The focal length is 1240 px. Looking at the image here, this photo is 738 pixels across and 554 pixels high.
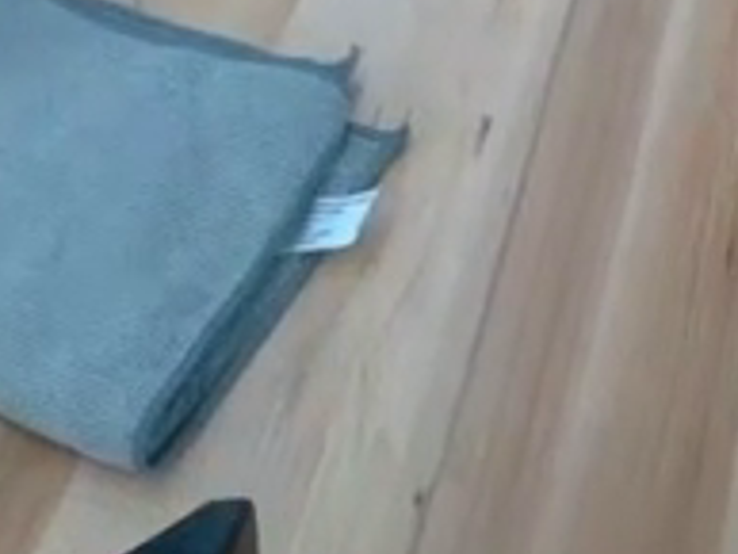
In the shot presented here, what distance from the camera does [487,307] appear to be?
369mm

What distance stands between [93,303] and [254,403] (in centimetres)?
5.6

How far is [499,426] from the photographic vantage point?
0.344 metres

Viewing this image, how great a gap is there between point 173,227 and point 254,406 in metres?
0.064

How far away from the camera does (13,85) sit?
422 mm

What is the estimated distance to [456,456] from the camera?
0.340 metres

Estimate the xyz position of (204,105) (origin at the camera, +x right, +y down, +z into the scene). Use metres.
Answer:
(-0.053, -0.056, 0.413)

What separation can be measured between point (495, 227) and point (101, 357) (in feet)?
0.413

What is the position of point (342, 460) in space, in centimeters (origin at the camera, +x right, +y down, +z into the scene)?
(-0.7, 5.1, 34.3)

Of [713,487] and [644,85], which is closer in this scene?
[713,487]

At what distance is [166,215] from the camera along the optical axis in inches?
15.15

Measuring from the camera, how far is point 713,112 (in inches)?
16.01

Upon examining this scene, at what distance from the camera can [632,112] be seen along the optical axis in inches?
16.17

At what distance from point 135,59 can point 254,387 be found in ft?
0.442

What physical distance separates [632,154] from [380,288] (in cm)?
9.5

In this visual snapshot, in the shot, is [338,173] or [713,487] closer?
[713,487]

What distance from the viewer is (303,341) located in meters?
0.369

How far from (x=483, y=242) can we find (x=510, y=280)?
1.7 centimetres

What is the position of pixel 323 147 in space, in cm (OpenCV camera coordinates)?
(-1.4, -4.1, 40.1)

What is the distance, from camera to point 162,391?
0.345 metres
